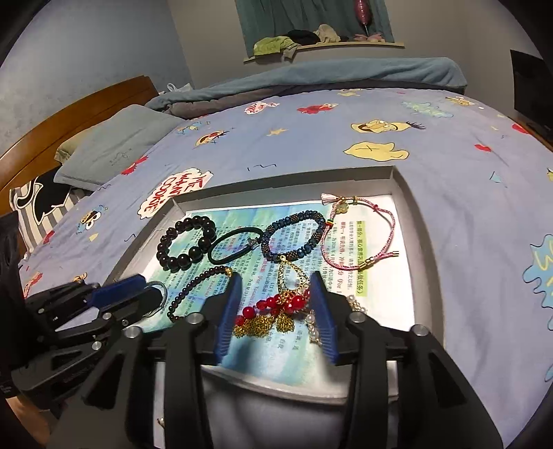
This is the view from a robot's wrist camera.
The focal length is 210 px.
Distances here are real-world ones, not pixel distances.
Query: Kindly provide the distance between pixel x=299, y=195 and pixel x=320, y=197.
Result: Roughly 0.9 inches in a straight line.
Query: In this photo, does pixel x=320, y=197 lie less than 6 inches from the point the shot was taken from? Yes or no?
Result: No.
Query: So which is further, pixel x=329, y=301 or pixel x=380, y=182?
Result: pixel x=380, y=182
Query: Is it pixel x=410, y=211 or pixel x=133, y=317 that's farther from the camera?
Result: The more distant is pixel x=410, y=211.
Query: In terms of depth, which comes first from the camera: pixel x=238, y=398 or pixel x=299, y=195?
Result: It's pixel x=238, y=398.
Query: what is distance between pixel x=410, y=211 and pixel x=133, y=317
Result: approx 8.6 inches
